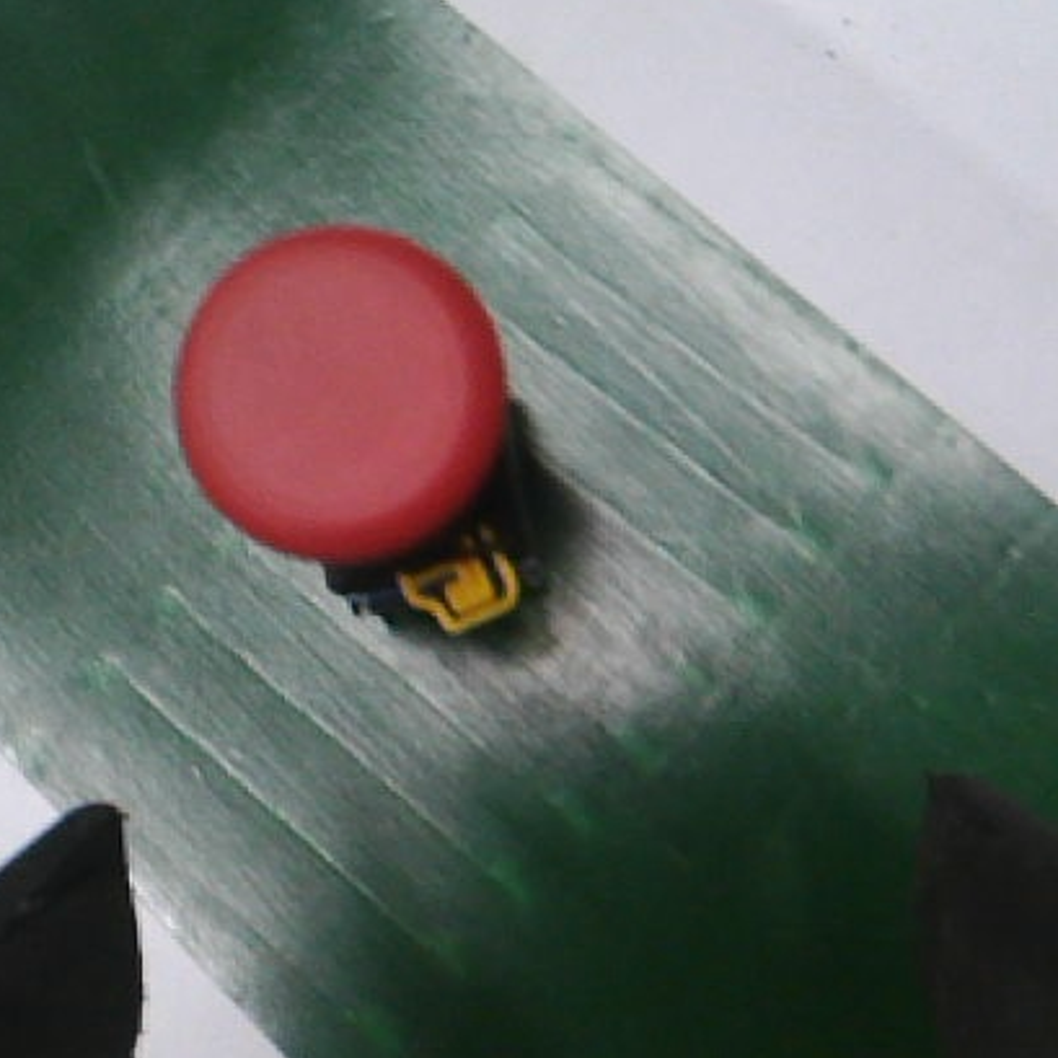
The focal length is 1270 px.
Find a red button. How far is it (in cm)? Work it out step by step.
Location: (342, 371)
Endpoints: (341, 226), (341, 562)
Size in the image = 562 - 226 = 336 px
Real size ≈ 3.8 cm
Depth = focal length · real size / size in the image = 1270 · 3.8 / 336 = 14.4 cm
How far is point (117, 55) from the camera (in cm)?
23.0
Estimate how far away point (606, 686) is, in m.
0.203
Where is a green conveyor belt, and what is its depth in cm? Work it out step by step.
Location: (554, 883)
Endpoints: (170, 917), (725, 241)
Size in the image = √((725 - 170)² + (917 - 241)²) = 875 px
Real size ≈ 14.2 cm
Depth = focal length · real size / size in the image = 1270 · 14.2 / 875 = 20.6 cm
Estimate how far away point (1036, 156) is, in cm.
28.0
